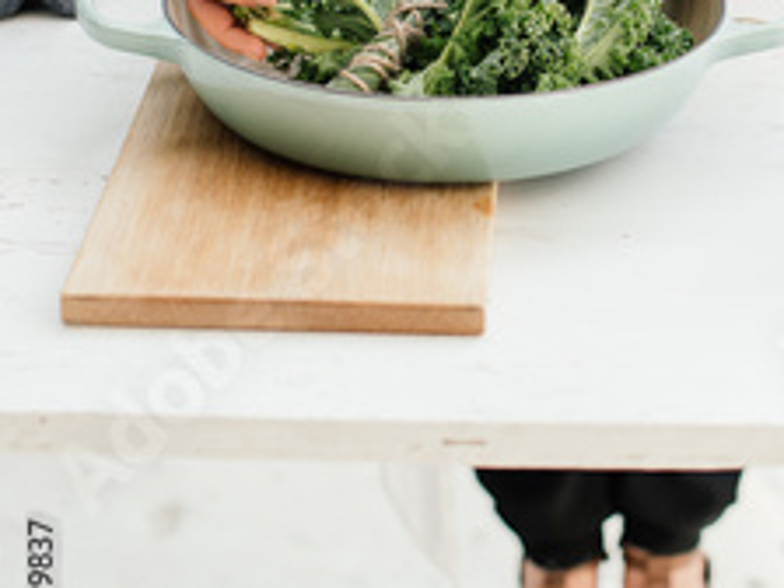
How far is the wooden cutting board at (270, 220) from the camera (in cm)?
109.8
